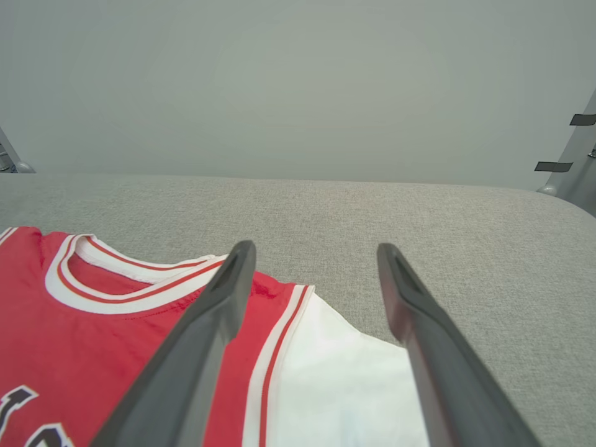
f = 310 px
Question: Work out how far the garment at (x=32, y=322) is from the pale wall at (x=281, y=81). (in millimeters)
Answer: 470 mm.

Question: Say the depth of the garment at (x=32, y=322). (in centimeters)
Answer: 21.3 cm.

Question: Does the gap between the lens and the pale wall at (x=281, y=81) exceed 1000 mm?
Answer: No.

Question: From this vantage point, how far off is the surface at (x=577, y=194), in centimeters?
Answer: 106.8 cm.

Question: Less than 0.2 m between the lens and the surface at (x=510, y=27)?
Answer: No.

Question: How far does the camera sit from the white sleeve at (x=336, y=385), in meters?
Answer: 0.182 m.

